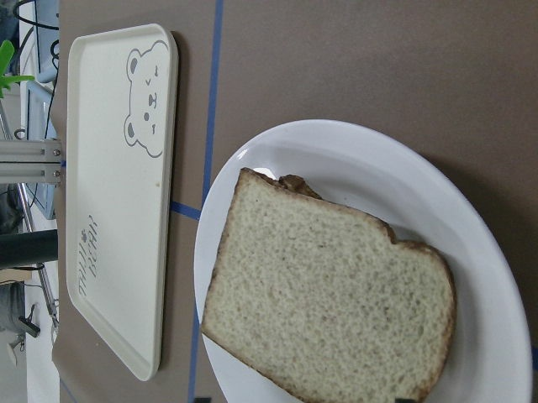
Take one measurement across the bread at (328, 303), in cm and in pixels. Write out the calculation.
Physical size: about 13.5 cm
Edges: (219, 246), (443, 363)
Size in pixels = sqrt((443 - 219)^2 + (363 - 246)^2) = 253 px
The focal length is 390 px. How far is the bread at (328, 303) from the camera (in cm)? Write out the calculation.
Distance = focal length * physical size / size in pixels = 390 * 13.5 / 253 = 20.8 cm
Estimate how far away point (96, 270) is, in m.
0.536
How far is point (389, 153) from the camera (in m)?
0.185
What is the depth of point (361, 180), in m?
0.207
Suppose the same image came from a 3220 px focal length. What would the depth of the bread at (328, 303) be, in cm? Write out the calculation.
Distance = focal length * physical size / size in pixels = 3220 * 13.5 / 253 = 171.8 cm
